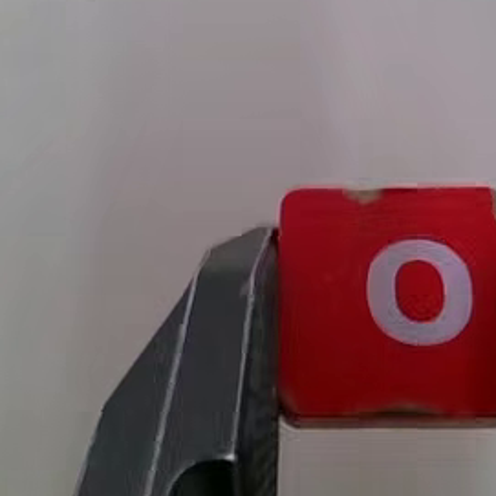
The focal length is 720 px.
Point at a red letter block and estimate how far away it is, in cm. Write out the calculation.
Pixel: (399, 302)
Opposite edges: (401, 190), (404, 415)
Size in pixels = sqrt((404 - 401)**2 + (415 - 190)**2) = 225 px
True size ~ 2.9 cm
Depth = focal length * true size / size in pixels = 720 * 2.9 / 225 = 9.3 cm
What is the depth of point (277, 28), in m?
0.163
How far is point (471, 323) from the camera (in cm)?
9.0
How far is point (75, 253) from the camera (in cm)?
14.8
